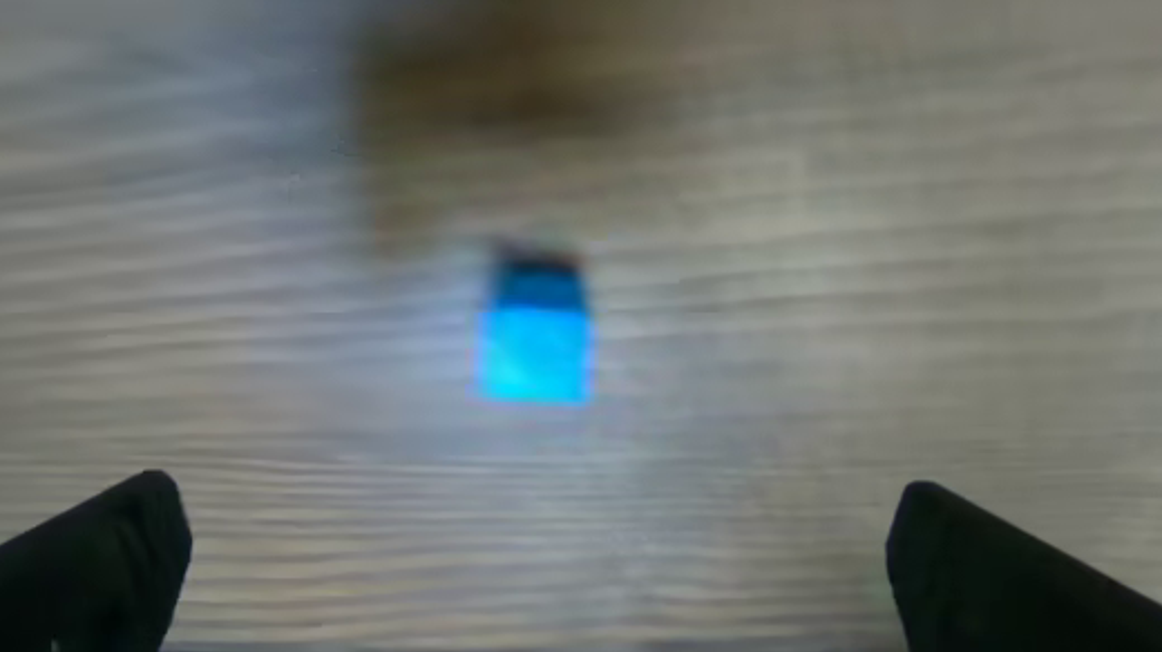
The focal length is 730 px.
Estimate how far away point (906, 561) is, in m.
0.094
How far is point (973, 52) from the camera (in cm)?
17.6
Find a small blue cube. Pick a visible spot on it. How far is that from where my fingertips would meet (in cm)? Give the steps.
Where the fingertips would meet: at (535, 518), depth ≈ 9.9 cm
Small blue cube: at (537, 340), depth ≈ 17.9 cm
Ahead = object depth - fingertip depth = 17.9 - 9.9 = 8.0 cm
Right of the fingertips ≈ 0.1 cm
Down from the fingertips ≈ -1.9 cm
Total distance = sqrt(ahead^2 + right^2 + down^2) = sqrt(8.0^2 + 0.1^2 + (-1.9)^2) = 8.2 cm
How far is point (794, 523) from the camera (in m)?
0.227
